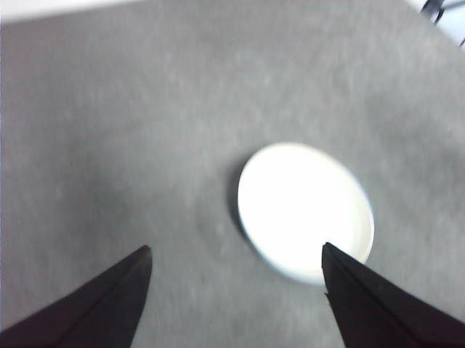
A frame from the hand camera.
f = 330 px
[INFO] the white plate seen at (305, 210) sideways distance from gripper: 9.9 cm to the right.
